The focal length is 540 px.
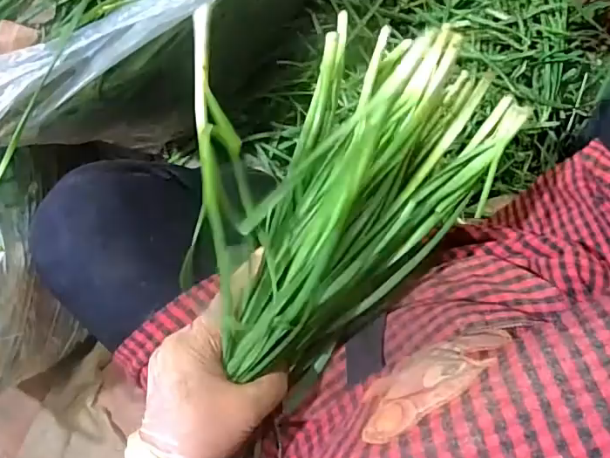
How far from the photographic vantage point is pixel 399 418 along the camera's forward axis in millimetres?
239

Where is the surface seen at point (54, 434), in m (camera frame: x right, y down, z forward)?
(-0.506, 0.391, 0.921)

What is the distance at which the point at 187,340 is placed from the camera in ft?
1.04

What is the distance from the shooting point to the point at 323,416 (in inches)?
13.52

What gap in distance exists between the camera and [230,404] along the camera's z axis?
12.15 inches

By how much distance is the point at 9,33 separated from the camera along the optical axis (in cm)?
39.5

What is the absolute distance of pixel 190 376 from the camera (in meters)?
0.31

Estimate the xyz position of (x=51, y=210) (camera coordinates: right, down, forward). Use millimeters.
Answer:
(-199, -18, 387)

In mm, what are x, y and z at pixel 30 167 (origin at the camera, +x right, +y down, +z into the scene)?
(-325, -78, 571)

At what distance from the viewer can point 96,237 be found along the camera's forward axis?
0.38 meters

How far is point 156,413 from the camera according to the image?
1.042 ft

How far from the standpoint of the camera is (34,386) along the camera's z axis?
921 millimetres
